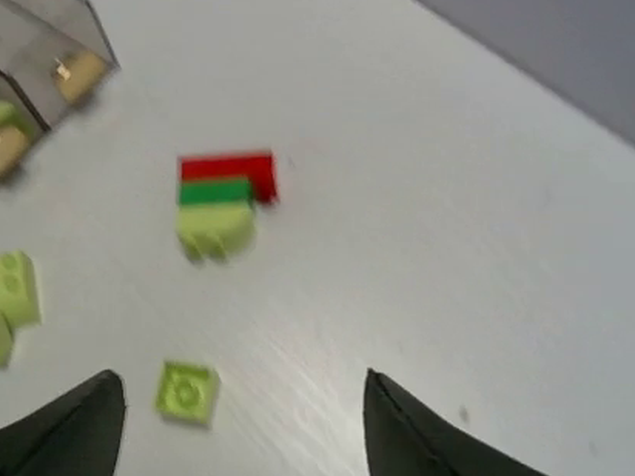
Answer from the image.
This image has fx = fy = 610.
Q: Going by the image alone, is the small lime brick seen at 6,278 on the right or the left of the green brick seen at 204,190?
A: left
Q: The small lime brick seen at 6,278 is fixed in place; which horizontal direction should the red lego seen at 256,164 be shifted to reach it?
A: left
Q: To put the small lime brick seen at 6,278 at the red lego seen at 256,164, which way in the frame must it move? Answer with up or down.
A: up
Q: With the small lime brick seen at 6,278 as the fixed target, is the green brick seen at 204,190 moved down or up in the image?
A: down
